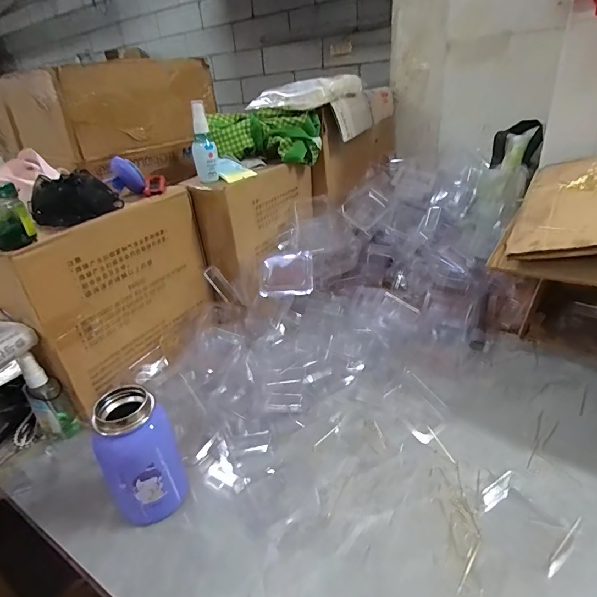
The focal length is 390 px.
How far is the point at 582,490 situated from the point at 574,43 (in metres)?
0.728

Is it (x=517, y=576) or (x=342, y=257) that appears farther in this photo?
(x=342, y=257)

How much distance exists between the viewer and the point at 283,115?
740 millimetres

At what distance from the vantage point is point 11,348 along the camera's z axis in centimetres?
47.0

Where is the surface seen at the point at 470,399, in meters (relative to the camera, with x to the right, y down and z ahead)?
(0.240, 0.141, 0.548)

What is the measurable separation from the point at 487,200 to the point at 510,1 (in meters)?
0.411

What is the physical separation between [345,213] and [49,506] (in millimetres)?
627

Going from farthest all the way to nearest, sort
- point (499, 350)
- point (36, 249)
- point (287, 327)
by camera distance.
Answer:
point (287, 327)
point (499, 350)
point (36, 249)

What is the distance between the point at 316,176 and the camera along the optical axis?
2.790 feet

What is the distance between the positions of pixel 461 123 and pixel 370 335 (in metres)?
0.641

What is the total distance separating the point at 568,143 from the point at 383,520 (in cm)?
77.4

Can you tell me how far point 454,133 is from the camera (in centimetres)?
98.2

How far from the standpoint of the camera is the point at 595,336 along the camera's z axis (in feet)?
2.065

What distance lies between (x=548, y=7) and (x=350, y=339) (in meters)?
0.775

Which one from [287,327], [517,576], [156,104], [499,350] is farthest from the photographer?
[156,104]

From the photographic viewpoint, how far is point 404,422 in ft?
1.716

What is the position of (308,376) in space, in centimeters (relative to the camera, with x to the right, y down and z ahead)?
(1.5, 11.7, 59.1)

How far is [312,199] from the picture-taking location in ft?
2.819

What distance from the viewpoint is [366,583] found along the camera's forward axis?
362 mm

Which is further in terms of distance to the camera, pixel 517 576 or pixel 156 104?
pixel 156 104

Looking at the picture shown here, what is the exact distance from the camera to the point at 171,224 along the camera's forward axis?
62.0 centimetres

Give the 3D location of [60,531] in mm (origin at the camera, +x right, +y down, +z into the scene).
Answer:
(-260, 255, 431)

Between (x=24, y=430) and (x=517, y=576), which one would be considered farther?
(x=24, y=430)
